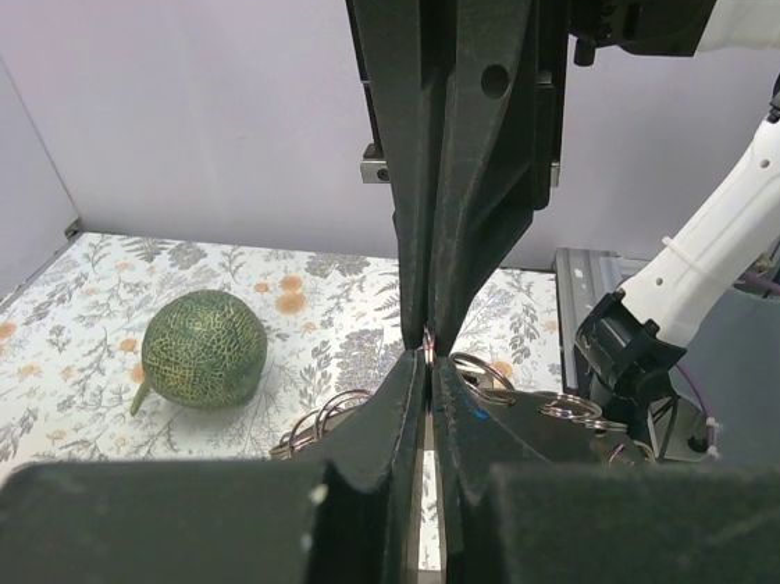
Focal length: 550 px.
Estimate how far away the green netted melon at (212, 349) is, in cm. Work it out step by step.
True size ≈ 11.3 cm
Endpoints: (142, 353), (265, 347)
Size in pixels = √((265 - 142)² + (353 - 347)²) = 123 px
Distance = focal length × true size / size in pixels = 550 × 11.3 / 123 = 50.5 cm
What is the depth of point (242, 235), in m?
0.839
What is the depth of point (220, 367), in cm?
51.2
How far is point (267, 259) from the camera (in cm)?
78.1
